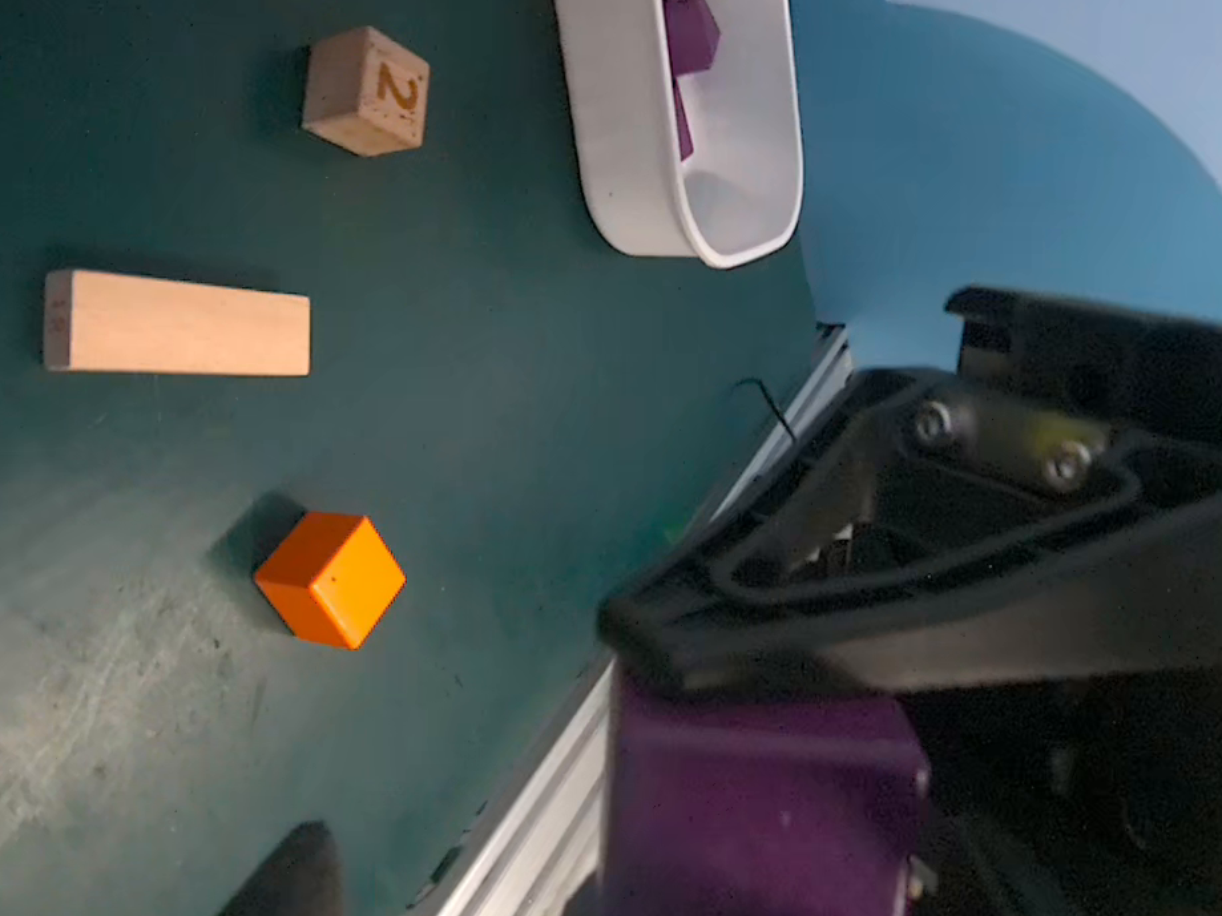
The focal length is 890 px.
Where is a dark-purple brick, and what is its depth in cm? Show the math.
Location: (759, 854)
Opposite edges: (604, 852), (912, 872)
Size in the image = sqrt((912 - 604)**2 + (872 - 852)**2) = 309 px
Real size ~ 3.2 cm
Distance from the camera = focal length * real size / size in the image = 890 * 3.2 / 309 = 9.2 cm
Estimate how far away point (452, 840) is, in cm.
36.5
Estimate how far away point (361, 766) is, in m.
0.33
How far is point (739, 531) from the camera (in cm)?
11.8
